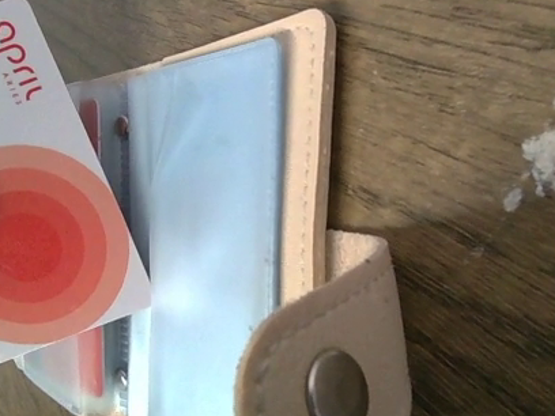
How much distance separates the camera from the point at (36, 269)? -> 0.140 meters.
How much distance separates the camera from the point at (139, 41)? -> 0.156 meters.
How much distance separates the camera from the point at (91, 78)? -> 0.179 meters.
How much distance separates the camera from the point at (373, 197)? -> 0.094 meters.
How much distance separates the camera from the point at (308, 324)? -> 0.064 meters.
